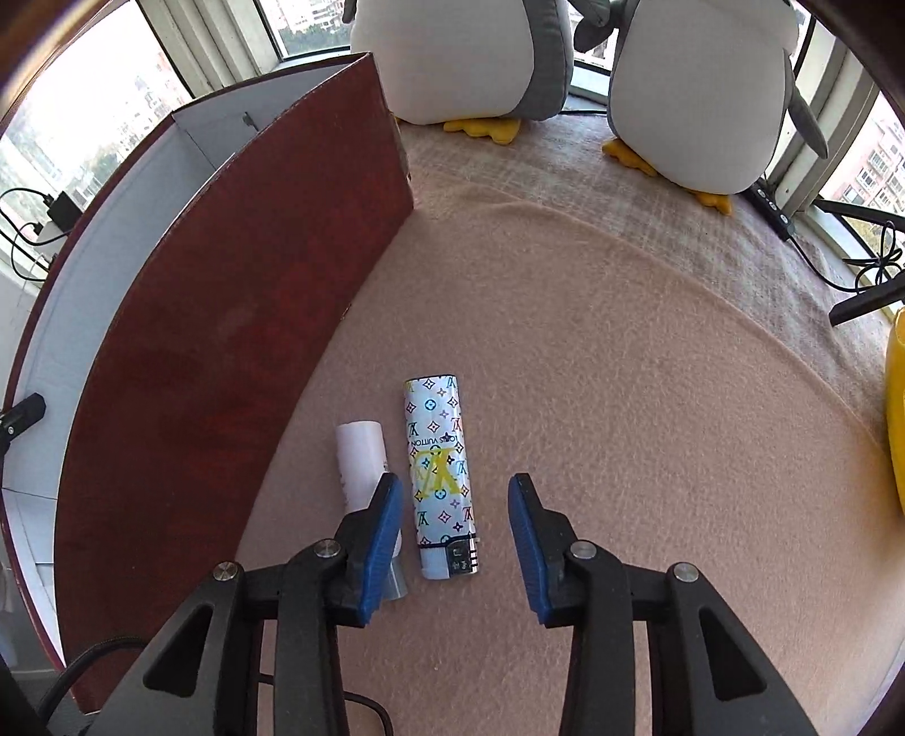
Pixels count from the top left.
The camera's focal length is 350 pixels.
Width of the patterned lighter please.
0.9 inches
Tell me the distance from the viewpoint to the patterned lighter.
5.1 inches
